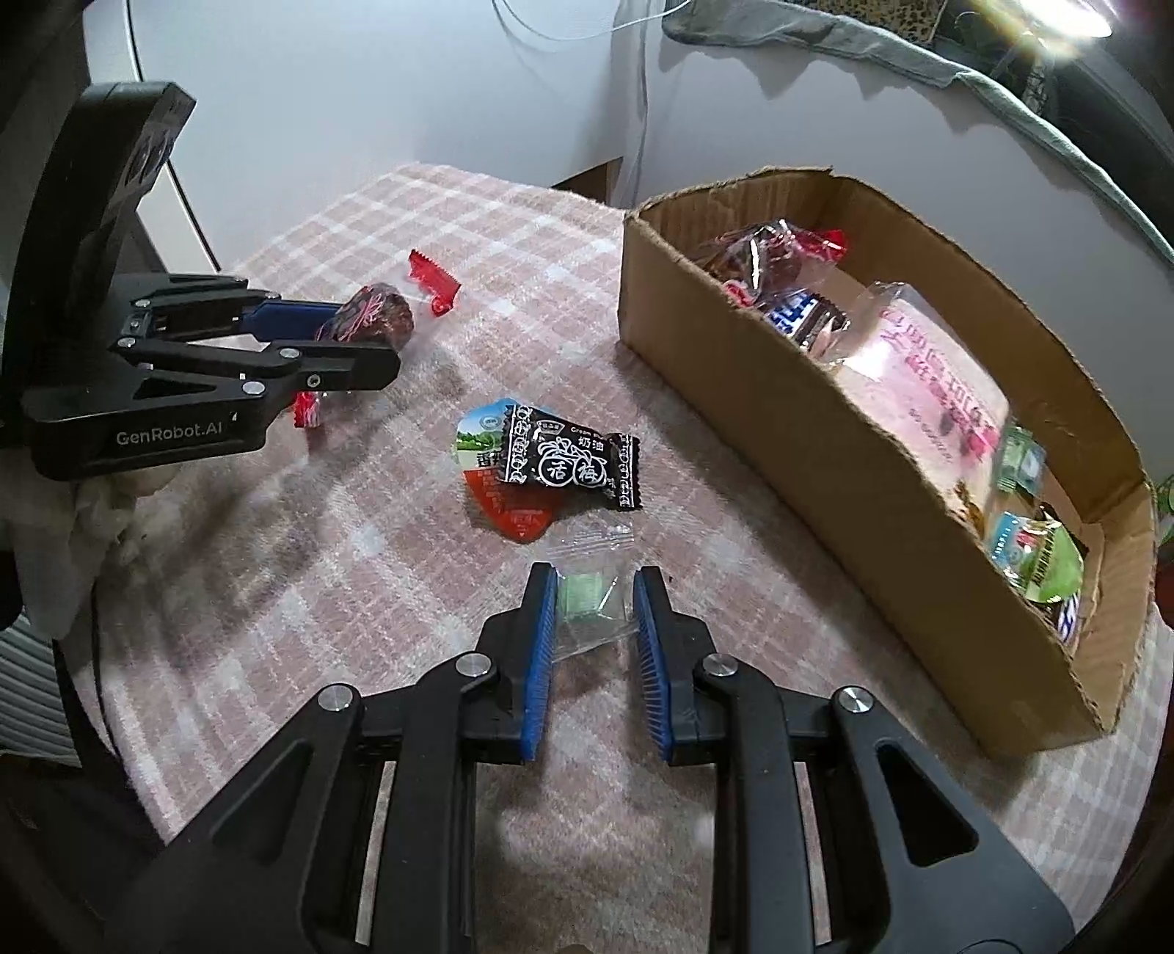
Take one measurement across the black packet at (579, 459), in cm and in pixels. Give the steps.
Physical size ≈ 4.8 cm
Endpoints: (502, 441), (637, 473)
Size in pixels = √((637 - 502)² + (473 - 441)²) = 139 px
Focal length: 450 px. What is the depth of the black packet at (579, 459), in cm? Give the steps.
Depth = focal length × physical size / size in pixels = 450 × 4.8 / 139 = 15.5 cm
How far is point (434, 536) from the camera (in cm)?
14.9
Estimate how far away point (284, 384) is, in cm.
11.4
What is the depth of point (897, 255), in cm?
19.2
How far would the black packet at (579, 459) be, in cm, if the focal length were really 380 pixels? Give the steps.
Depth = focal length × physical size / size in pixels = 380 × 4.8 / 139 = 13.1 cm
